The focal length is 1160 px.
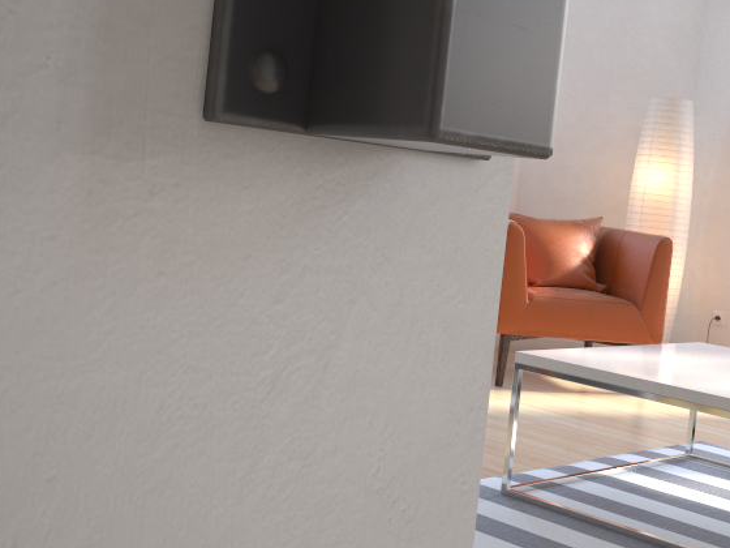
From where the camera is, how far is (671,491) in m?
3.72

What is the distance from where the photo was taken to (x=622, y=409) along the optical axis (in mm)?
5241

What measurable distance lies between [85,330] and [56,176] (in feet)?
0.13

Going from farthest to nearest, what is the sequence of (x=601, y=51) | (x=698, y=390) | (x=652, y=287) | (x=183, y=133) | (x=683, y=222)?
1. (x=601, y=51)
2. (x=683, y=222)
3. (x=652, y=287)
4. (x=698, y=390)
5. (x=183, y=133)

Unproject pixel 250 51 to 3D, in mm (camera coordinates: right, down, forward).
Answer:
(-32, -62, 322)

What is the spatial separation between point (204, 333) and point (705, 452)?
4.33 meters

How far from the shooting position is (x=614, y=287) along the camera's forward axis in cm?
589

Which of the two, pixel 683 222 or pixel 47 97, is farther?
pixel 683 222

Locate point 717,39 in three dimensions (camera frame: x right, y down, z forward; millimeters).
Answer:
(2069, -1373, 6608)

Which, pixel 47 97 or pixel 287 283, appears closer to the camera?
pixel 47 97

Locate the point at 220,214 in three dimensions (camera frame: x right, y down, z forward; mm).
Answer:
(-40, -17, 328)

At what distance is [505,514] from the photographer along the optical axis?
327cm

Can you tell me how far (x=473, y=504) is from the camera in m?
0.42

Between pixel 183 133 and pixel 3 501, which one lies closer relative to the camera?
pixel 3 501

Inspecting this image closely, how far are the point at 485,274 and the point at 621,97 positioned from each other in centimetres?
657

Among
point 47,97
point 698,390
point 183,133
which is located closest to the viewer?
point 47,97

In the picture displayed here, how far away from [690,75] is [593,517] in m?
4.12

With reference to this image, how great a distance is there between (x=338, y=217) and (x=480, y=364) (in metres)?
0.09

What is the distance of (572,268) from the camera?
5803 millimetres

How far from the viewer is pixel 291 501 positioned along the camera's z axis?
1.18 feet

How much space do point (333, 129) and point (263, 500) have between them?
0.37 feet

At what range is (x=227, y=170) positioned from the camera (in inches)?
12.9

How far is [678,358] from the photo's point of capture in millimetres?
3684
